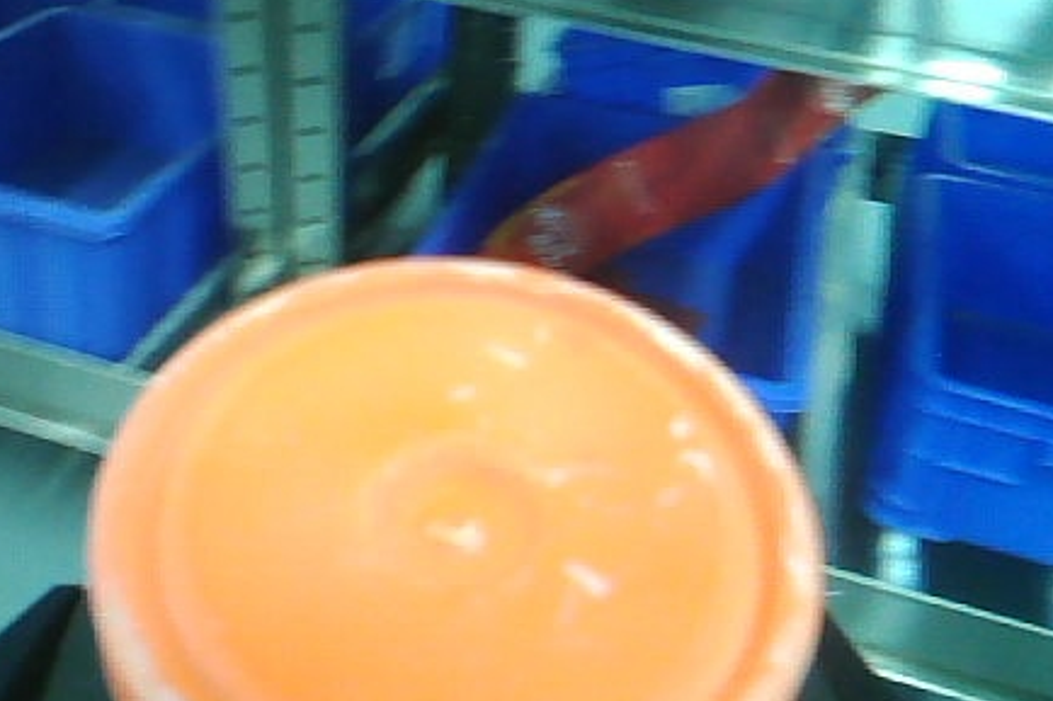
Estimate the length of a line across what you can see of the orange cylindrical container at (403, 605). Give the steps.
True size ~ 5.0 cm
Edges: (90, 605), (821, 605)
Apparent size = 821 - 90 = 731 px
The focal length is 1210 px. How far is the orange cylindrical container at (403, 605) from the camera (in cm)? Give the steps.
Depth = focal length * true size / apparent size = 1210 * 5.0 / 731 = 8.3 cm
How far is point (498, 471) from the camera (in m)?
0.088
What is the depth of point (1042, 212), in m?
1.240
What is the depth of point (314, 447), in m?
0.089
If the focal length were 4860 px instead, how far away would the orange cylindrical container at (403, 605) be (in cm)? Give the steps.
Depth = focal length * true size / apparent size = 4860 * 5.0 / 731 = 33.2 cm
